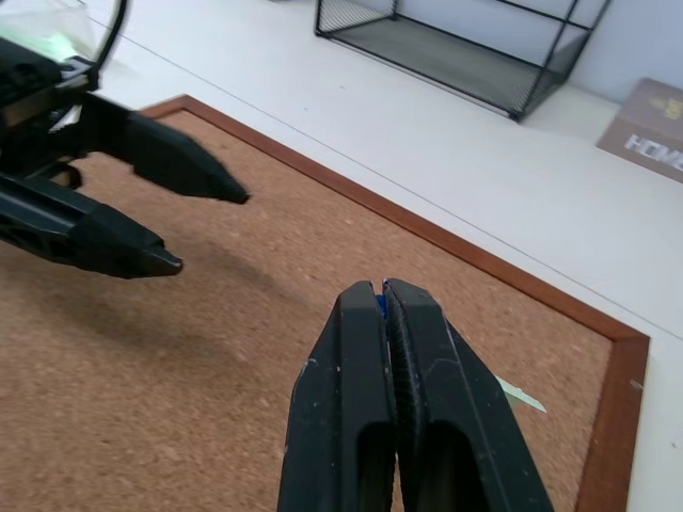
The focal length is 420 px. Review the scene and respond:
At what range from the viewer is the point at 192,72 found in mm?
434

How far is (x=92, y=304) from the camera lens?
0.671 feet

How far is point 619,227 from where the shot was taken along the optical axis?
0.34 m

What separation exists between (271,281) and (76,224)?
4.28 inches

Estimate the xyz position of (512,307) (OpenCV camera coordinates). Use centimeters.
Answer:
(10.4, 3.0, 24.5)

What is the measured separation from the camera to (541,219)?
0.33 metres

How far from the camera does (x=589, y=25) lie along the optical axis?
0.53m

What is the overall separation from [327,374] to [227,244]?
0.19m

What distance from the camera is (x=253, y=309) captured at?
0.22 m

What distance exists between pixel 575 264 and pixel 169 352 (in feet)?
0.90

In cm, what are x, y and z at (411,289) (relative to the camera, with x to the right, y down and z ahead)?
(1.6, 0.7, 8.7)

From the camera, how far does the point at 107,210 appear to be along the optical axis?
0.475ft

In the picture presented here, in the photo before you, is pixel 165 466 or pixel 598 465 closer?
pixel 165 466

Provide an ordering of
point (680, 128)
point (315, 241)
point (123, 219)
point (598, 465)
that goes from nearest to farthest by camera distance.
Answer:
point (123, 219), point (598, 465), point (315, 241), point (680, 128)

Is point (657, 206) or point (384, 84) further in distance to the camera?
point (384, 84)

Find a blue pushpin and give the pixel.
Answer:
[381,303]

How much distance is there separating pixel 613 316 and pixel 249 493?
0.798ft

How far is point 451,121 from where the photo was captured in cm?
43.5
